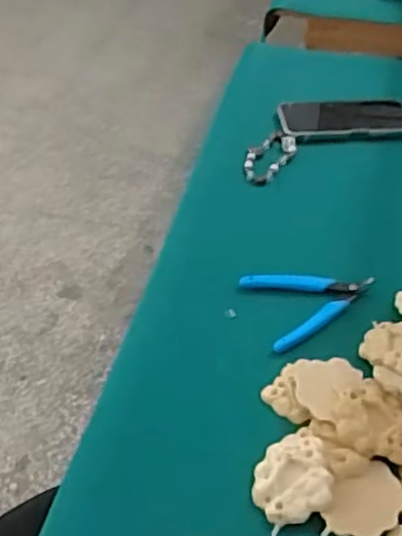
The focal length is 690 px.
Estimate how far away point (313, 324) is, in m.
0.644
